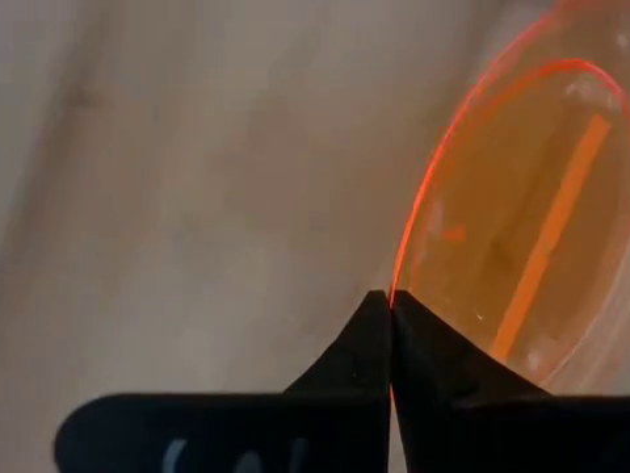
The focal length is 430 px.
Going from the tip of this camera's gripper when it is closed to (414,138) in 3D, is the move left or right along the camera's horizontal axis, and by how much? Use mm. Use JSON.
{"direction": "right", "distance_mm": 24}

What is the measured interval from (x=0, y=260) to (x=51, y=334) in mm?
35

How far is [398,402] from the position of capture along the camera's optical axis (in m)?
0.086

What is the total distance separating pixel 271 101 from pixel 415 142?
64 millimetres

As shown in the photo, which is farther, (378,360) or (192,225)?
(192,225)

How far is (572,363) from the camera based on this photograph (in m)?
0.230

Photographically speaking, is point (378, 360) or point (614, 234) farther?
point (614, 234)

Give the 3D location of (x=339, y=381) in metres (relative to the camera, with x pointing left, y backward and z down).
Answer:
(-0.004, -0.061, 0.021)

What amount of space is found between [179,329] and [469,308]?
5.30 inches

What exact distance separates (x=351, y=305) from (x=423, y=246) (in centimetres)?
4.4

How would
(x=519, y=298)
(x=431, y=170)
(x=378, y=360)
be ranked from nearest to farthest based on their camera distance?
(x=378, y=360)
(x=431, y=170)
(x=519, y=298)

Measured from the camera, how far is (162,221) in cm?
17.8

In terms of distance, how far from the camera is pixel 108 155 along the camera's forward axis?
0.170 meters

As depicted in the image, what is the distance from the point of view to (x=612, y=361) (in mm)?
236

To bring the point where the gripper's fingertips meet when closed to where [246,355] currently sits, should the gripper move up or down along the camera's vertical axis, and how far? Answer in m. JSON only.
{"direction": "down", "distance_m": 0.034}

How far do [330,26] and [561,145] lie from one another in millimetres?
120

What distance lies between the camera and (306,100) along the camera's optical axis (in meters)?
0.175

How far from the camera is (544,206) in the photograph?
0.197 m

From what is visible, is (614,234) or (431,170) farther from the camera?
(614,234)

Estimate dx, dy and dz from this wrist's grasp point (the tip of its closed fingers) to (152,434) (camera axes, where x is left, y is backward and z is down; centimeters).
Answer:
(3.3, 7.3, -0.4)

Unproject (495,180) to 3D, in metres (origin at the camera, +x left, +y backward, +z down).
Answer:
(-0.083, -0.188, -0.026)

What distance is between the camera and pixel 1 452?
191 millimetres

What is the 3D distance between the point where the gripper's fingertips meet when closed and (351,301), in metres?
0.092

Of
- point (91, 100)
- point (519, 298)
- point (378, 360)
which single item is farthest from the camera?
point (519, 298)

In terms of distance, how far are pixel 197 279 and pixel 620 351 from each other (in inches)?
9.52

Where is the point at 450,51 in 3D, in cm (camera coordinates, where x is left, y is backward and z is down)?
(-5.8, -17.8, -7.9)

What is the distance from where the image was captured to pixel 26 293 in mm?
178
